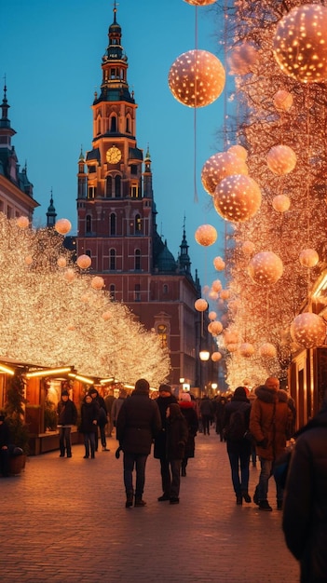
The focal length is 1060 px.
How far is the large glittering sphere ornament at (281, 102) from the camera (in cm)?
1614.1
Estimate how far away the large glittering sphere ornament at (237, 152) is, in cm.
1629.7
